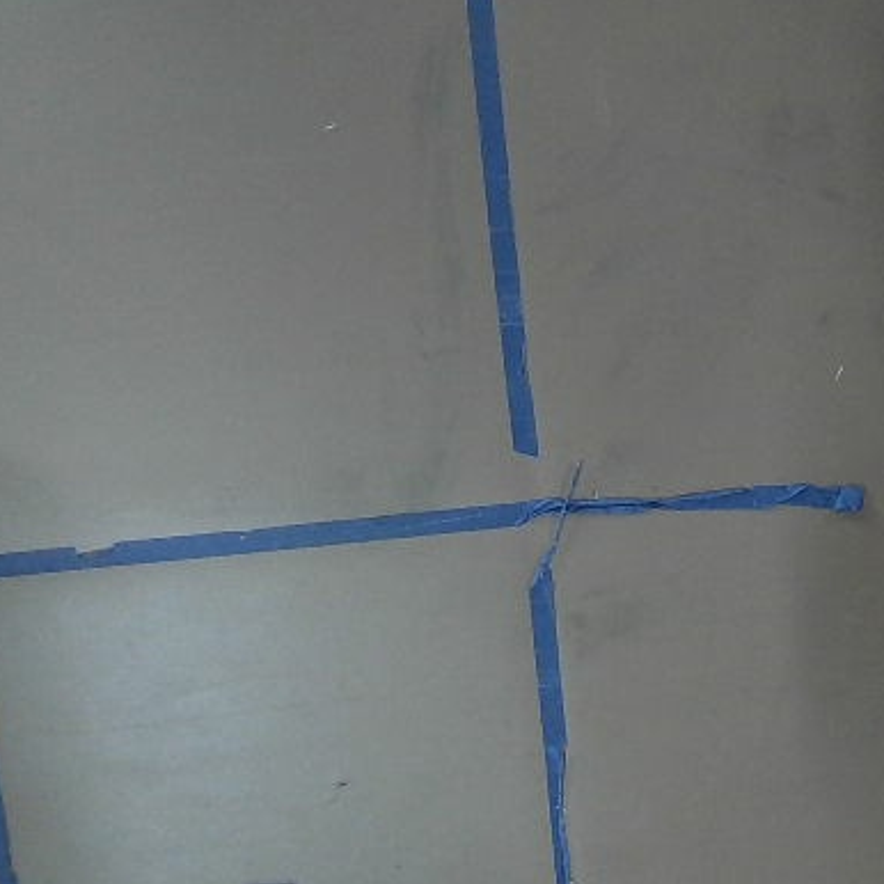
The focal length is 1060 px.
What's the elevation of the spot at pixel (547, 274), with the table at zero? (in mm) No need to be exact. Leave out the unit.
0
